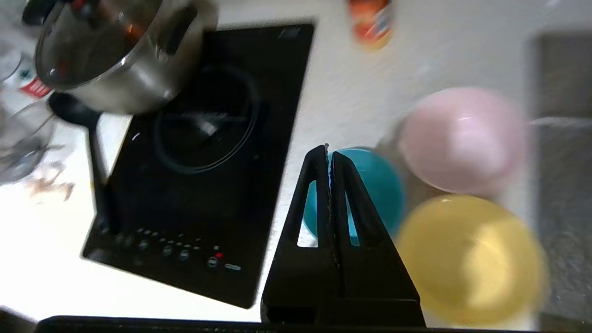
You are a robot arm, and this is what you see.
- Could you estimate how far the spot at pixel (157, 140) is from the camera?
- 484 mm
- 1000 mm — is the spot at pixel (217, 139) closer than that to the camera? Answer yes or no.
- yes
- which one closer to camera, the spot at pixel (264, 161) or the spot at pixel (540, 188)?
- the spot at pixel (540, 188)
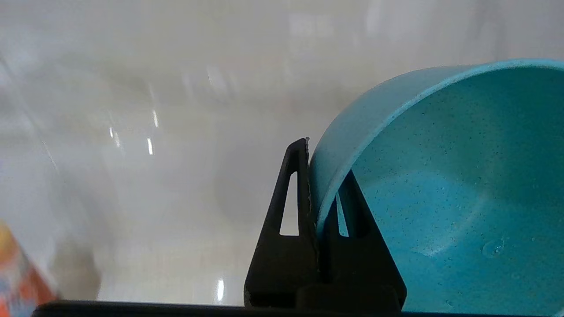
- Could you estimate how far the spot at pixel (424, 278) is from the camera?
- 156 mm
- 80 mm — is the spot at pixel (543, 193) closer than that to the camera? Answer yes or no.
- no
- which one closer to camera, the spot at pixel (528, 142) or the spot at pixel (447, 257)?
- the spot at pixel (528, 142)
